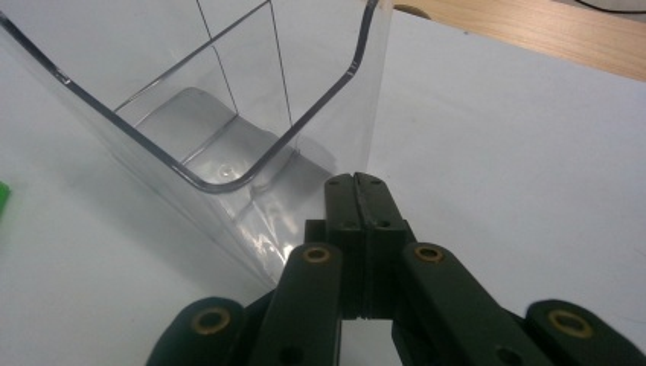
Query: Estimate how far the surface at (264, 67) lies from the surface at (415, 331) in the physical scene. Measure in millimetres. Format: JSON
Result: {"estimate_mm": 186}
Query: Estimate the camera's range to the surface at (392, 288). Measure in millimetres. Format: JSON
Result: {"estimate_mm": 77}
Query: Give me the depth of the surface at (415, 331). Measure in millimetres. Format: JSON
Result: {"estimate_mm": 65}
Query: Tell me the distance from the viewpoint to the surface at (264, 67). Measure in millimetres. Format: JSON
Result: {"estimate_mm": 210}
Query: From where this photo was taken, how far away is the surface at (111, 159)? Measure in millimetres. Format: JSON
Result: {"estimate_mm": 178}
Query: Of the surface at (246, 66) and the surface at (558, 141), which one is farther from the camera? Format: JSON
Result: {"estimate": "surface at (246, 66)"}
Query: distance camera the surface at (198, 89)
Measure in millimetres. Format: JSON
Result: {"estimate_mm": 203}
